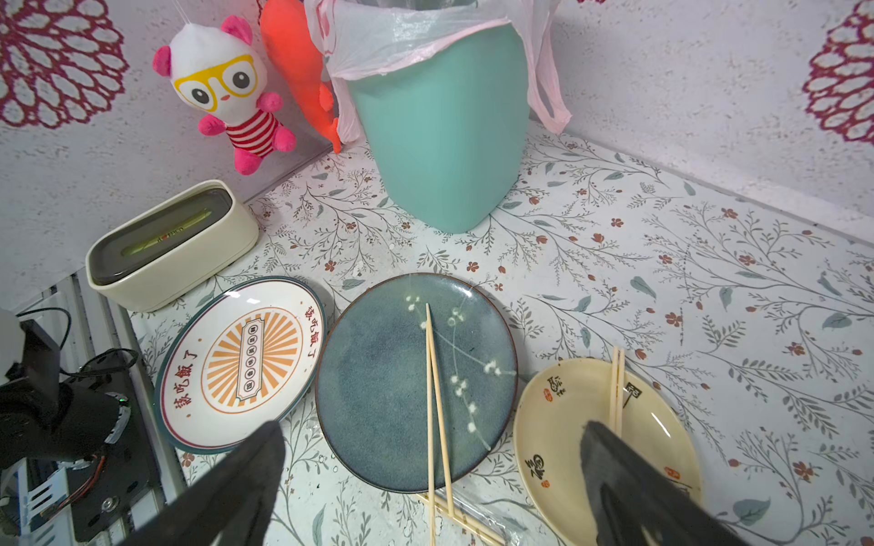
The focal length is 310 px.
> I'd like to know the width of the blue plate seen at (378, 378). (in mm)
Just about 208 millimeters.
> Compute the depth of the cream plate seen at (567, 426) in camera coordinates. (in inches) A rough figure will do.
12 inches.
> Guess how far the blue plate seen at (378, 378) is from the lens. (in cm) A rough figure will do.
I'd estimate 34 centimeters.
